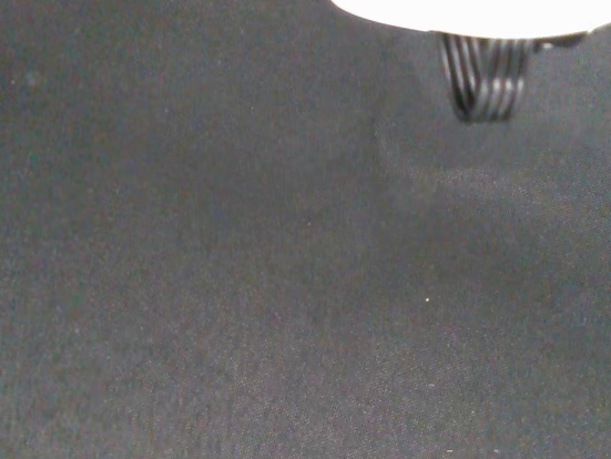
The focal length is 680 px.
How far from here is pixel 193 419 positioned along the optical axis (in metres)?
0.206

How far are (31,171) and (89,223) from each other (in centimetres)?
2.4

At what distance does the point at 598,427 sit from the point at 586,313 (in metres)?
0.035

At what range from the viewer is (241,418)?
20.6cm

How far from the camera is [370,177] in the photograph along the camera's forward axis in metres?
0.210

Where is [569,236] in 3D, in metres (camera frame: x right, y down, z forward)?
(0.081, 0.002, 0.211)

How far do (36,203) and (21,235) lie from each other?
0.011 meters

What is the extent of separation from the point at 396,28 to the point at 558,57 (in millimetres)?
51

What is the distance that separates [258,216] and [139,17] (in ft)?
0.236

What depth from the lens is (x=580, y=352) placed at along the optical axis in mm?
209

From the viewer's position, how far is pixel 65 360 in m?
0.206

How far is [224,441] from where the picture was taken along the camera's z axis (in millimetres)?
206

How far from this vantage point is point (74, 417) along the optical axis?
0.673 feet

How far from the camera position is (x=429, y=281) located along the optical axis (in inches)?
8.24

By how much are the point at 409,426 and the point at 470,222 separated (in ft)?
0.215

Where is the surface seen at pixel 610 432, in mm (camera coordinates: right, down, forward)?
(93, 62, 208)

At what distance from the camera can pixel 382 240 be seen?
21.0 centimetres

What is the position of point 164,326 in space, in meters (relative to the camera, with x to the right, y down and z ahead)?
(-0.043, 0.030, 0.207)
